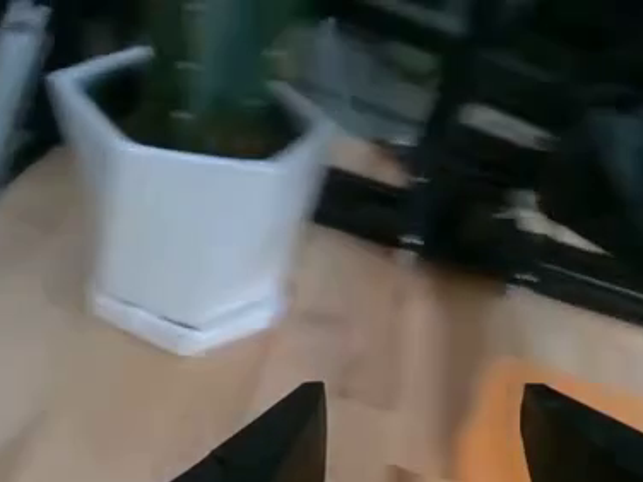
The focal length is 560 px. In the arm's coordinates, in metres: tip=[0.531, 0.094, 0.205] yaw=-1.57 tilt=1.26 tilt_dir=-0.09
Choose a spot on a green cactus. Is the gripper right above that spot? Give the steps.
Green cactus: at (226, 77)
Spot straight below the gripper: below the picture
Error right in the picture ≈ -0.083 m
Error up in the picture ≈ 0.216 m
Picture right, in the arm's axes = (cos(yaw), sin(yaw)) = (cos(-1.57), sin(-1.57)) = (0.001, -1.000)
Picture up, in the arm's axes = (-sin(yaw), cos(yaw)) = (1.000, 0.001)
Move = error right * picture right + error up * picture up = -0.083 * (0.001, -1.000) + 0.216 * (1.000, 0.001) = (0.216, 0.083) m
Target = tip + move = (0.531, 0.094) + (0.216, 0.083) = (0.747, 0.177) m
Distance to move = sqrt(0.216^2 + 0.083^2) = 0.231 m
Lined up (within 0.02 m)? 0.231 >= 0.02, so no
